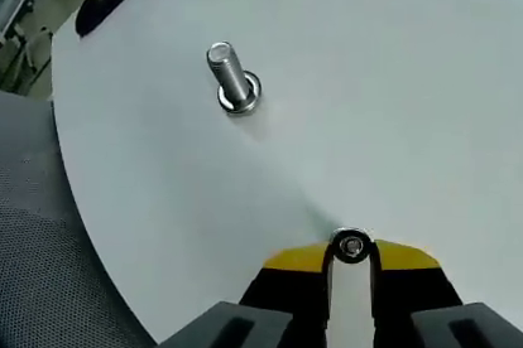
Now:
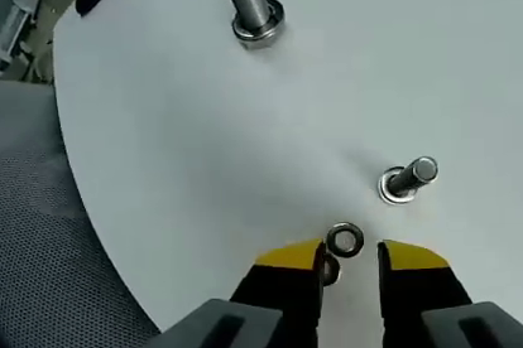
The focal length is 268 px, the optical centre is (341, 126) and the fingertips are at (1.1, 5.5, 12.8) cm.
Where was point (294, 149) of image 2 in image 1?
[266, 206]
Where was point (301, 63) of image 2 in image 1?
[274, 134]
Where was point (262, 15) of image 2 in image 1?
[243, 92]
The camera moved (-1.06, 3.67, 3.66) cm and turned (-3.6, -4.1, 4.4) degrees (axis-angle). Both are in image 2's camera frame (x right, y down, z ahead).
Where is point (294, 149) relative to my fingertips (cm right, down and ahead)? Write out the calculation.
Same point in image 1: (266, 206)
Lens distortion: too large to triangulate
Depth ≈ 14.7 cm
Right of the camera = (x - centre x) * depth / focal length = (294 - 341) * 14.7 / 268 = -2.6 cm
Down from the camera = (y - centre y) * depth / focal length = (149 - 126) * 14.7 / 268 = 1.3 cm
From the fingertips = (right, down, depth) - fingertips = (-2.6, 1.3, 14.7) - (1.1, 5.5, 12.8) = (-3.7, -4.2, 1.9) cm
Between the fingers? no
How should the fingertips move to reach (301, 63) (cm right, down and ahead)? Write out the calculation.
Same point in image 1: (274, 134)
Lens distortion: small
With the camera's turn undone = (274, 134) rotated by (3.6, 4.1, -4.4) degrees = (294, 121)
Parallax in y = 121 - 63 = 58 px
Pixels from centre = 121 - 126 = -5 px
Depth = (focal length * move down - pixels from centre * move ahead) / parallax = (268 * 3.67 - (-5) * 3.66) / 58 = (983.56 - (-18.3)) / 58 = 1001.86 / 58 = 17.3 cm
Right of the camera ≈ -2.6 cm
Down from the camera ≈ -4.2 cm
From the fingertips = (right, down, depth) - fingertips = (-2.6, -4.2, 17.3) - (1.1, 5.5, 12.8) = (-3.7, -9.7, 4.5) cm
Between the fingers? no
